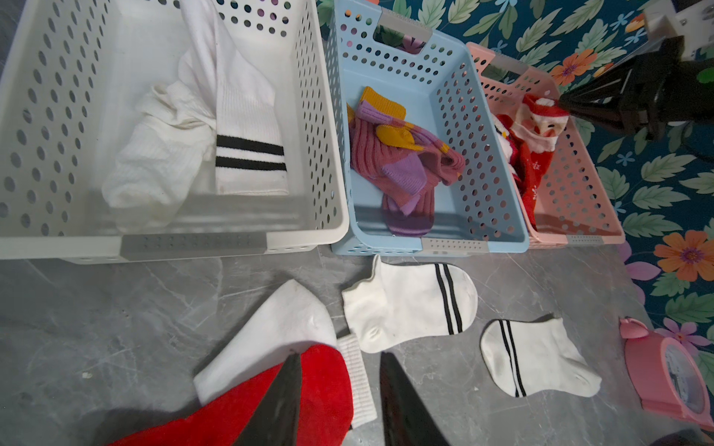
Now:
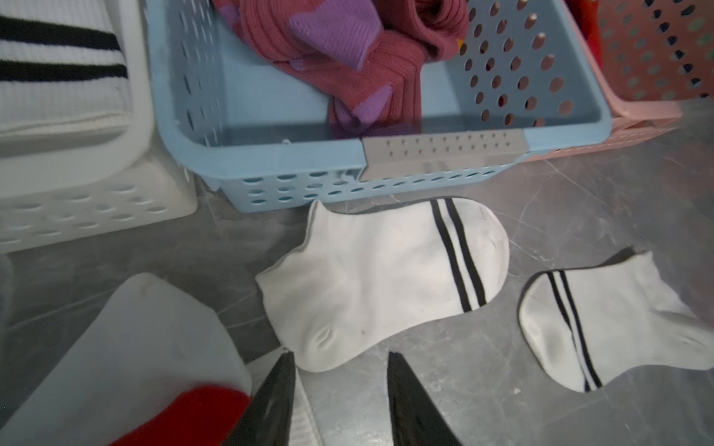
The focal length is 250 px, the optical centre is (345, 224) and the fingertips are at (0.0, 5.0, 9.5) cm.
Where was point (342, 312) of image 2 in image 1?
[383, 321]
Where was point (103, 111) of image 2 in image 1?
[276, 189]
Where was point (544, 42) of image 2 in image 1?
[502, 193]
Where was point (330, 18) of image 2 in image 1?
[403, 170]
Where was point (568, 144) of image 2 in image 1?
[507, 252]
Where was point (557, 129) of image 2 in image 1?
[503, 243]
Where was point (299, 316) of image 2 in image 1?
[361, 318]
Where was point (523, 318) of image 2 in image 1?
[483, 345]
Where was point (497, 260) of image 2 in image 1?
[470, 307]
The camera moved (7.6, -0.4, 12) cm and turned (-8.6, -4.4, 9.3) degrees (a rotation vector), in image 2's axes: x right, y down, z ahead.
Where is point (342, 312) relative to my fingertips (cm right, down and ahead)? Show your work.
Match in image 1: (383, 321)
Lens distortion: small
Without the rotation = (383, 321) rotated by (8.6, 4.4, -9.3) degrees = (413, 273)
Shift in x = 413 − 342 = 71 px
Pixels from centre = 413 − 345 = 68 px
Depth = (focal length × move right − pixels from centre × move ahead) / shift = (250 × 7.6 − 68 × 12) / 71 = (1900 − 816) / 71 = 1084 / 71 = 15.3 cm
Right of the camera ≈ -0.2 cm
Down from the camera ≈ 5.0 cm
Offset = (right, down, depth) − fingertips = (-0.2, 5.0, 15.3) − (0.0, 5.0, 9.5) = (-0.2, 0.0, 5.8) cm
Is that point where the fingertips would close? no
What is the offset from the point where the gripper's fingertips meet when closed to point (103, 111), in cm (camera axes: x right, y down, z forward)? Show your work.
Match in image 1: (276, 189)
Lens distortion: small
Without the rotation = (276, 189) rotated by (8.6, 4.4, -9.3) degrees = (287, 161)
Shift in x = 287 − 103 = 184 px
Pixels from centre = 287 − 345 = -58 px
Depth = (focal length × move right − pixels from centre × move ahead) / shift = (250 × 7.6 − (-58) × 12) / 184 = (1900 − (-696)) / 184 = 2596 / 184 = 14.1 cm
Right of the camera ≈ -13.7 cm
Down from the camera ≈ -6.0 cm
Offset = (right, down, depth) − fingertips = (-13.7, -6.0, 14.1) − (0.0, 5.0, 9.5) = (-13.7, -11.0, 4.6) cm
Is that point where the fingertips would close? no
